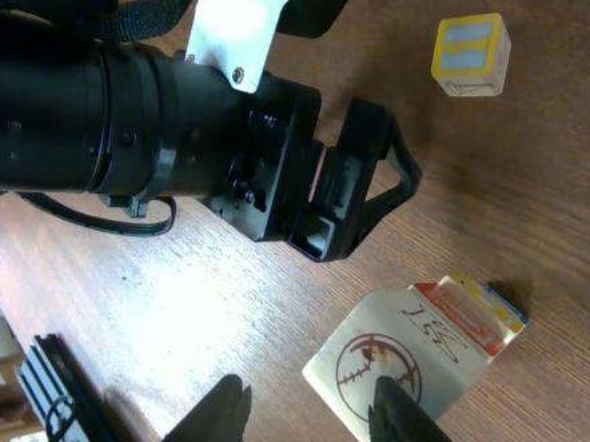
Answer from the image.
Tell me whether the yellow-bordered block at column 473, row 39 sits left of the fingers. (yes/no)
No
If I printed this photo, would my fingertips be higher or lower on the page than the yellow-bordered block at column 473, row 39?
Lower.
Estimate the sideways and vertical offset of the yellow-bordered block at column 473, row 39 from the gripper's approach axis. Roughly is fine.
3 inches right / 3 inches up.
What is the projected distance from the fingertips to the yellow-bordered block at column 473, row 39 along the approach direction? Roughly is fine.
6 inches forward.
